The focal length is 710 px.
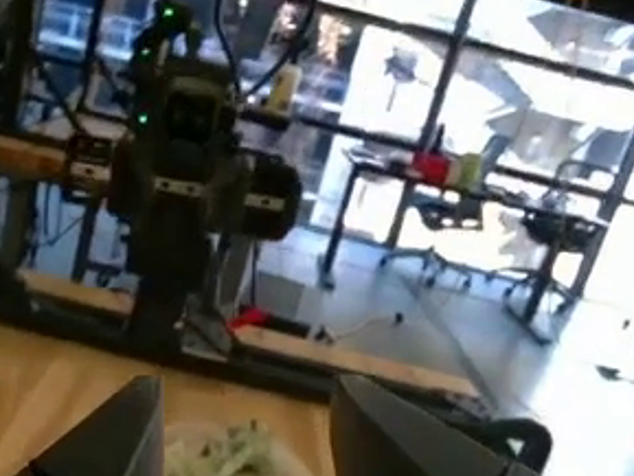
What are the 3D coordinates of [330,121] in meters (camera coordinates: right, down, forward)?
(0.056, -0.685, 4.389)

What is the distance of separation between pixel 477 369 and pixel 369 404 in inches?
144.83

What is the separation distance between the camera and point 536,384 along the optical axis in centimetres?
363.6

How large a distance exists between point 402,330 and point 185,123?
3.340 metres

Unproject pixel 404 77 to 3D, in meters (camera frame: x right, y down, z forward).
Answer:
(0.484, -0.925, 4.394)

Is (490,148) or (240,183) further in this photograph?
(490,148)

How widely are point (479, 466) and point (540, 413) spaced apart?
11.255 feet

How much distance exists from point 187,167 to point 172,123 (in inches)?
1.64

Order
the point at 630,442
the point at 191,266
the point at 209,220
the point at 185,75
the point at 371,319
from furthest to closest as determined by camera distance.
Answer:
the point at 371,319, the point at 630,442, the point at 191,266, the point at 185,75, the point at 209,220

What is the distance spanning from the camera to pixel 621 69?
14.890ft

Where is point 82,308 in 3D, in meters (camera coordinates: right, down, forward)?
(-0.259, 0.077, 0.758)

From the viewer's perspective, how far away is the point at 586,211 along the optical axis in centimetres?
462.2

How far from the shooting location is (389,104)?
4.413 meters

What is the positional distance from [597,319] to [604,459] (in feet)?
5.759

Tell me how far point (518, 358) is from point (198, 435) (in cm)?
376.5

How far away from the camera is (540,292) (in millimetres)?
4665

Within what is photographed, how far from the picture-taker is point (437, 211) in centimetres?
451.0

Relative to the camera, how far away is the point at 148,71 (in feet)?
1.985

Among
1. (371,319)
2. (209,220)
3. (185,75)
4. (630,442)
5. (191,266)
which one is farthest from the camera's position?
(371,319)

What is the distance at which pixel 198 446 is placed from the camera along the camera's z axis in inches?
16.76

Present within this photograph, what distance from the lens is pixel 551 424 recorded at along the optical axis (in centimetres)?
321.2

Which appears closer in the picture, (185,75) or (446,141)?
(185,75)

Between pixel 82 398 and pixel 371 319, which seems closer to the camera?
pixel 82 398
